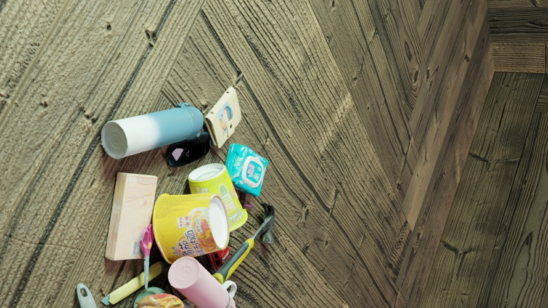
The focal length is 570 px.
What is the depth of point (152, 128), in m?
0.979
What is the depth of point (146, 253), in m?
1.048
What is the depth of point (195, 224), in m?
1.028
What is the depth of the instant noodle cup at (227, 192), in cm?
116.7
